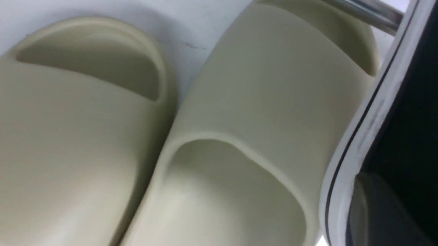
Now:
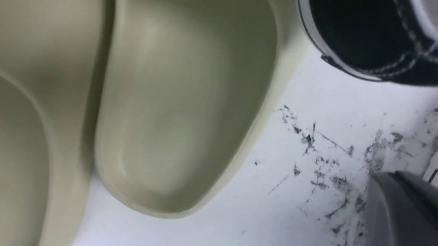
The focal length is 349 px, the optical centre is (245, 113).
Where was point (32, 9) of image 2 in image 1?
[73, 187]
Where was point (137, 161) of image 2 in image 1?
out of view
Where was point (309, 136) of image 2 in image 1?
out of view
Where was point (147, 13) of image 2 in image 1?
[176, 188]
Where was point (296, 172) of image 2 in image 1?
out of view
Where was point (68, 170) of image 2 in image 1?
out of view
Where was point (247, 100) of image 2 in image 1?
out of view
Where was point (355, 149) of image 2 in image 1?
out of view
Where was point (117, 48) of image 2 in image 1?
[141, 221]
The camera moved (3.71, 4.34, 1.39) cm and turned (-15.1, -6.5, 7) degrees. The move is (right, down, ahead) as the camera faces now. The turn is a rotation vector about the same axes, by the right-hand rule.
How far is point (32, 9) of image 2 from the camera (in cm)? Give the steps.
In image 1: (73, 187)
Lens distortion: small
Without the rotation = (73, 187) rotated by (15.1, 6.5, -7) degrees = (128, 109)
Parallax in y = 109 - 9 = 100 px
Pixels from centre = 109 - 113 = -4 px
Depth = (focal length × move down - pixels from centre × move ahead) / parallax = (349 × 4.34 - (-4) × 1.39) / 100 = (1514.66 - (-5.56)) / 100 = 1520.22 / 100 = 15.2 cm
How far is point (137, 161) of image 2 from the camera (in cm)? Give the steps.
In image 1: out of view, so can't triangulate
Depth ≈ 21.2 cm
